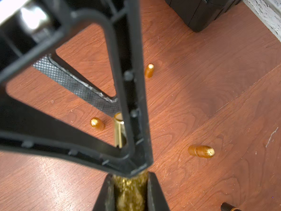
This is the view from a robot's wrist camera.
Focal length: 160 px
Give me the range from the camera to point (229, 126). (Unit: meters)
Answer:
Depth: 0.349 m.
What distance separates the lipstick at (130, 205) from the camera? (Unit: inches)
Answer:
Around 2.9 in.
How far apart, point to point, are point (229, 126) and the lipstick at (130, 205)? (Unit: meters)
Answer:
roughly 0.335 m
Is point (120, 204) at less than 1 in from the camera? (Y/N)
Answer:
N
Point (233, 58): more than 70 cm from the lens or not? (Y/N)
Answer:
N
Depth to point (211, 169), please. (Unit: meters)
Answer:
Approximately 0.328 m.
